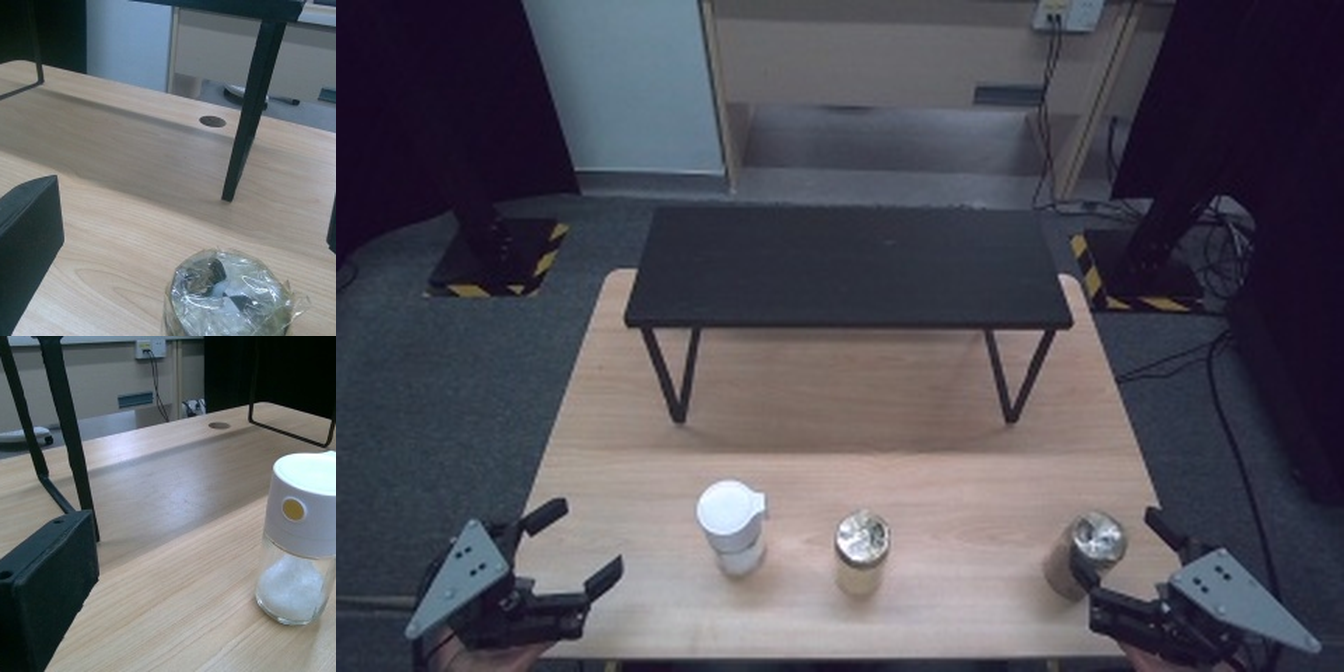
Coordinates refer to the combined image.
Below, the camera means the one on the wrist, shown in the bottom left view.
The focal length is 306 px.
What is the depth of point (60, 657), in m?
0.26
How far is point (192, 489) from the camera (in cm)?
52.8
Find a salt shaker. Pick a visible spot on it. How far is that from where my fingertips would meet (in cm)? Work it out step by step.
Where the fingertips would meet: pixel (224, 524), depth: about 11.4 cm
Salt shaker: pixel (311, 536), depth: about 23.2 cm
Ahead = object depth - fingertip depth = 23.2 - 11.4 = 11.8 cm
Right of the fingertips: about 7.6 cm
Down from the fingertips: about 1.7 cm
Distance = sqrt(ahead^2 + right^2 + down^2) = sqrt(11.8^2 + 7.6^2 + 1.7^2) = 14.1 cm
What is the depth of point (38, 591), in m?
0.07
